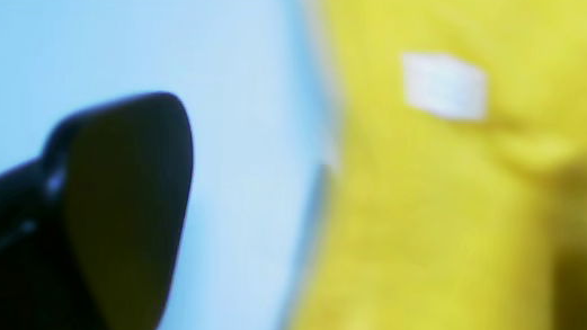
Point [585, 130] is how far from the camera, in centimetres?
=> 13.9 centimeters
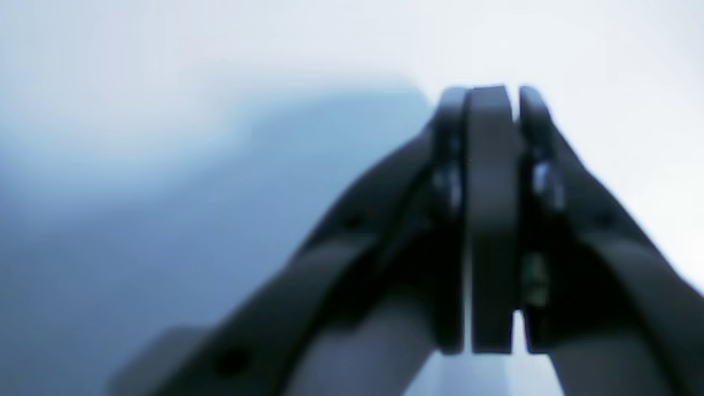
Point [499, 268] is how far from the camera, in centimetres?
=> 9.2 centimeters
